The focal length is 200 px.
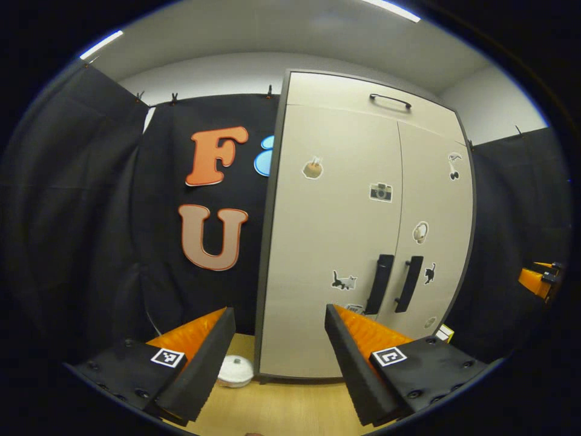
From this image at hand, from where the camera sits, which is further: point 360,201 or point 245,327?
point 245,327

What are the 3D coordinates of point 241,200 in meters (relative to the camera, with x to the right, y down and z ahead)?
(-0.231, -0.096, 0.881)

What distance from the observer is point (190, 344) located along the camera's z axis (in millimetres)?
79

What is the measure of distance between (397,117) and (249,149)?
2.315ft

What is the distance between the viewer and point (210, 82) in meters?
0.886

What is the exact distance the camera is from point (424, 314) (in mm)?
402

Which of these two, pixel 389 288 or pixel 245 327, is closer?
pixel 389 288

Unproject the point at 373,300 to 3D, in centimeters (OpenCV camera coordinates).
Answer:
(18.3, 20.1, 36.1)

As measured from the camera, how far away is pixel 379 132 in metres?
0.374

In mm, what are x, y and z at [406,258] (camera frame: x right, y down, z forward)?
(269, 105, 381)

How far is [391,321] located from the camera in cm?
38.9

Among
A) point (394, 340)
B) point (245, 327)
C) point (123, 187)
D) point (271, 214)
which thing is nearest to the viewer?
point (394, 340)

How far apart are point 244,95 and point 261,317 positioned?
1.190 metres

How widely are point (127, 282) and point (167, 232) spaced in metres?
0.370

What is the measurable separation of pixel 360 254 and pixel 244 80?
1.292 m

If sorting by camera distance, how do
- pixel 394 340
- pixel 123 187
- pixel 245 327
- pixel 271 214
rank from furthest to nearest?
pixel 245 327, pixel 123 187, pixel 271 214, pixel 394 340

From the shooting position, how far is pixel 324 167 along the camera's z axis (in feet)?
1.215

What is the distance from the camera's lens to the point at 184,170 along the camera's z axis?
845mm

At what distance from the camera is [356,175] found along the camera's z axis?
373mm

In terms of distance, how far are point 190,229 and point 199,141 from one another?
0.517m

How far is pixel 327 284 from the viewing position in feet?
1.239

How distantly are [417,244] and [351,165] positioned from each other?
0.258 meters

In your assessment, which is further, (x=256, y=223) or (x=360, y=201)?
(x=256, y=223)
